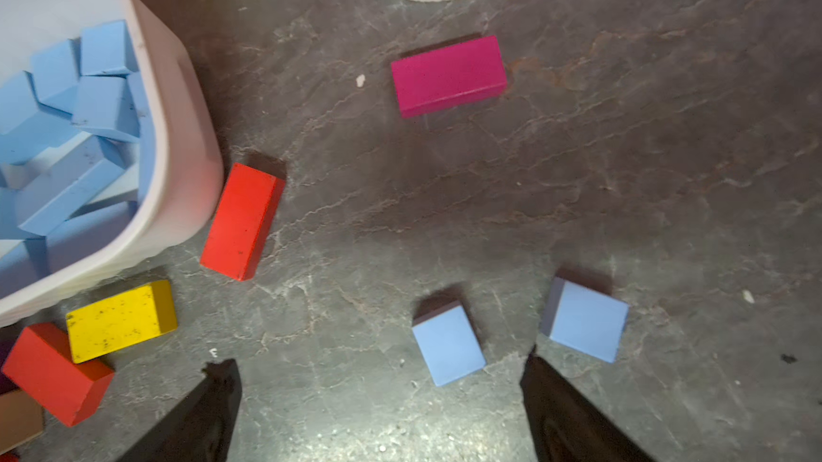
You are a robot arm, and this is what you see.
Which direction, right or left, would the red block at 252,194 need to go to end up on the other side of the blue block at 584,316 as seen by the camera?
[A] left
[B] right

[B] right

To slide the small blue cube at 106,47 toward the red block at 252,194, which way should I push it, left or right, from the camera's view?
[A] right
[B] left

[A] right

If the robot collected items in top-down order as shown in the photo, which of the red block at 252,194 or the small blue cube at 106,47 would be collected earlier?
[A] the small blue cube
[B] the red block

[A] the small blue cube

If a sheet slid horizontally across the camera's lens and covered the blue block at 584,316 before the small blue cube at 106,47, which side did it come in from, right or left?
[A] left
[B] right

[B] right

